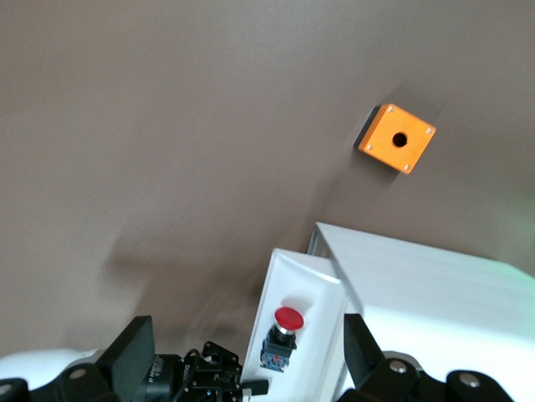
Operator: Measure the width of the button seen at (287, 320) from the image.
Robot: About 36 mm.
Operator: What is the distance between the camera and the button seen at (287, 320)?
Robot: Looks like 390 mm.
